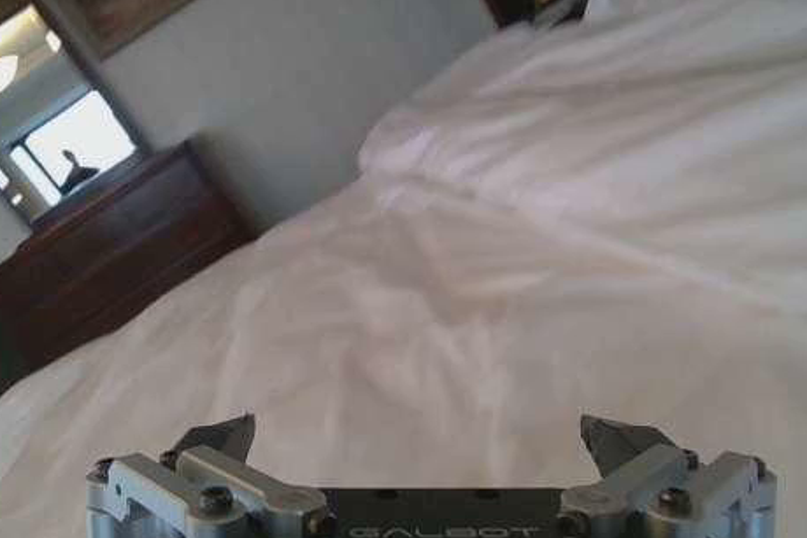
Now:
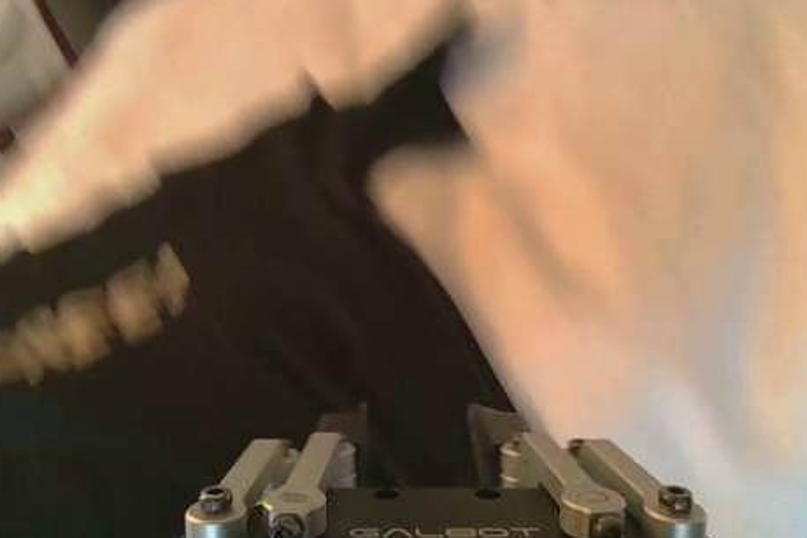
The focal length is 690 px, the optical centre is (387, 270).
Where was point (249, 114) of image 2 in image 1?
out of view
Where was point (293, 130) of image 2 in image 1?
out of view
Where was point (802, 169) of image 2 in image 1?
out of view
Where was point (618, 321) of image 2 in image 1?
out of view
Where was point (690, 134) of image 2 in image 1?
out of view
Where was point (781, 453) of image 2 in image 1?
out of view
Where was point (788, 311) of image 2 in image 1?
out of view
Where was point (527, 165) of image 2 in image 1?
out of view
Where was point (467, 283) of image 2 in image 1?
out of view
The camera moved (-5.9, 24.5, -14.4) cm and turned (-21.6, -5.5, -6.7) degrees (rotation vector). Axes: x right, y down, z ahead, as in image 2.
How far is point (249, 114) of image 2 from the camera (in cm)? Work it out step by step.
In image 1: out of view, so can't triangulate
Estimated depth ~ 67.5 cm
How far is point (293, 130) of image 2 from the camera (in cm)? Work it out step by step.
In image 1: out of view, so can't triangulate
Estimated depth ~ 57.8 cm
